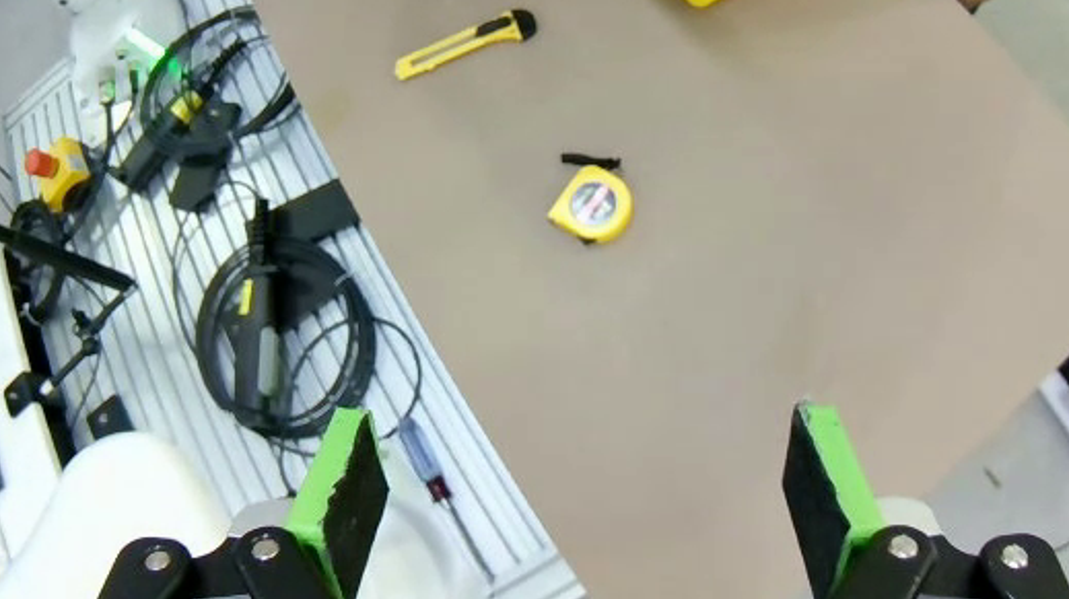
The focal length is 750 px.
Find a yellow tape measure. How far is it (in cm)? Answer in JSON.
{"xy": [592, 208], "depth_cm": 61.7}
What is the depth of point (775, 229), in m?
0.611
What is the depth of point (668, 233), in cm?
62.3
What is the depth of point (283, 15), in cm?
77.2
